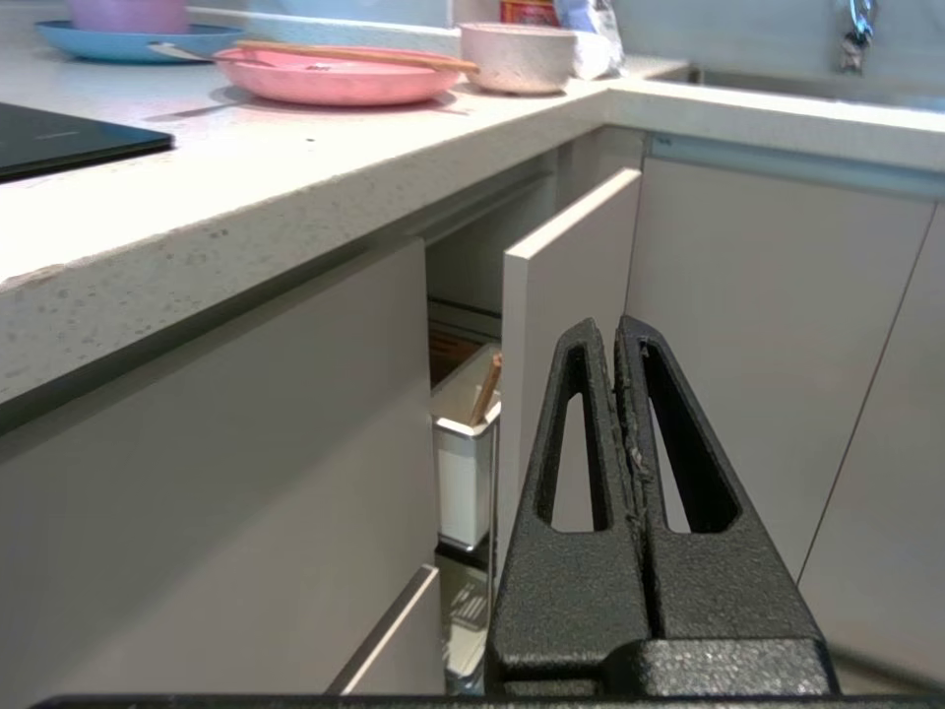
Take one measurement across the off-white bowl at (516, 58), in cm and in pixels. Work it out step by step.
Physical span ≈ 10.7 cm
Endpoints: (462, 55), (573, 63)
Apparent span = sqrt((573 - 462)^2 + (63 - 55)^2) = 111 px
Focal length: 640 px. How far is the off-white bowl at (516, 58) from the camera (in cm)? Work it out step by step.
Depth = focal length * physical span / apparent span = 640 * 10.7 / 111 = 61.7 cm
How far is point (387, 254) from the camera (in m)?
0.448
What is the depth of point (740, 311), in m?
0.784
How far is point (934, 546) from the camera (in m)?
0.825
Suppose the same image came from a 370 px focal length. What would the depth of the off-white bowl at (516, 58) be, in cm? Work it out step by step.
Depth = focal length * physical span / apparent span = 370 * 10.7 / 111 = 35.7 cm
